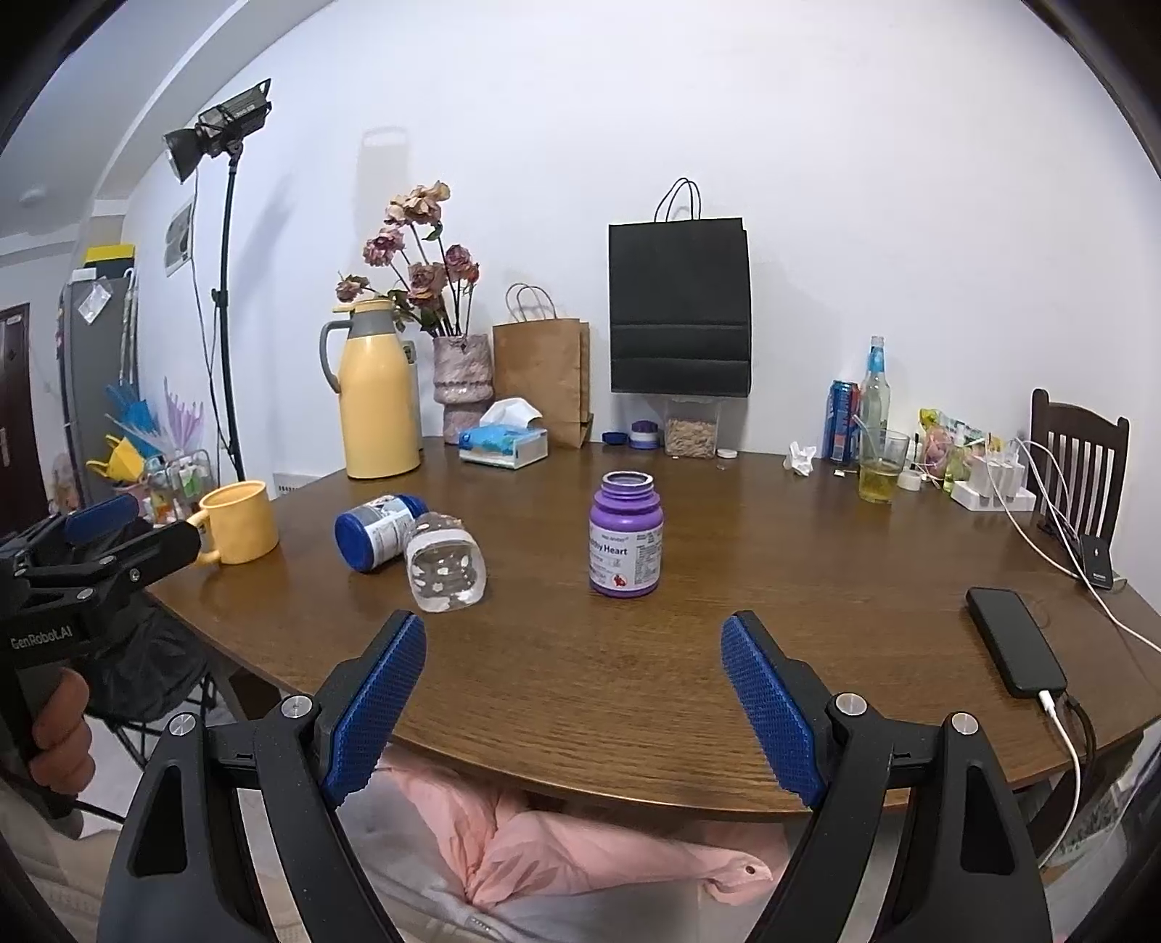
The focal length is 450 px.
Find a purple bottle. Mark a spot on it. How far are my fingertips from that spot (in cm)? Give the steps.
Where the fingertips would meet: at (576, 614), depth ≈ 12.9 cm
Purple bottle: at (626, 537), depth ≈ 35.4 cm
Forward = object depth - fingertip depth = 35.4 - 12.9 = 22.5 cm
Right of the fingertips ≈ 4.2 cm
Down from the fingertips ≈ 0.1 cm
Total distance = sqrt(forward^2 + right^2 + down^2) = sqrt(22.5^2 + 4.2^2 + 0.1^2) = 22.9 cm
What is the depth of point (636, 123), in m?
0.699
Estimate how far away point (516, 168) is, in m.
0.806
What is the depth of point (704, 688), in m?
0.265
